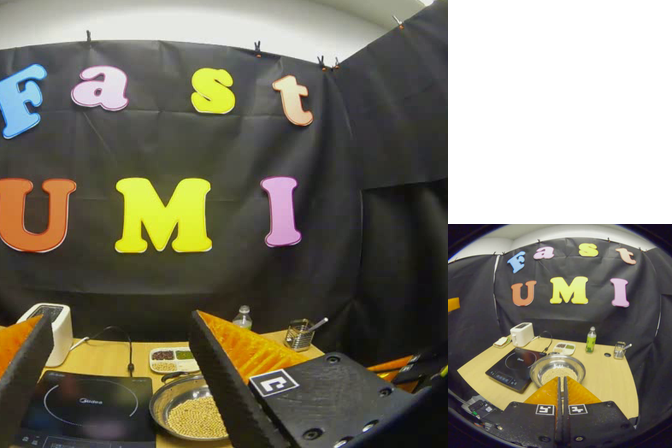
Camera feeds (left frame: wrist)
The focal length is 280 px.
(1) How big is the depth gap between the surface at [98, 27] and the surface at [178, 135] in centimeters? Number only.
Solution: 16.7
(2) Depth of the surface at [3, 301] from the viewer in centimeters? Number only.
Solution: 72.2
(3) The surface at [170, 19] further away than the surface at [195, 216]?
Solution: Yes
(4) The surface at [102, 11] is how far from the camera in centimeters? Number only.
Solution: 111.7
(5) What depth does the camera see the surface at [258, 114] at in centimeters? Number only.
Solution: 103.6
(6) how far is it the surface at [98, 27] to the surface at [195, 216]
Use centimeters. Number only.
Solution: 142.5
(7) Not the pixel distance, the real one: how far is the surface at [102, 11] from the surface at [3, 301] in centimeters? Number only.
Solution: 195.2
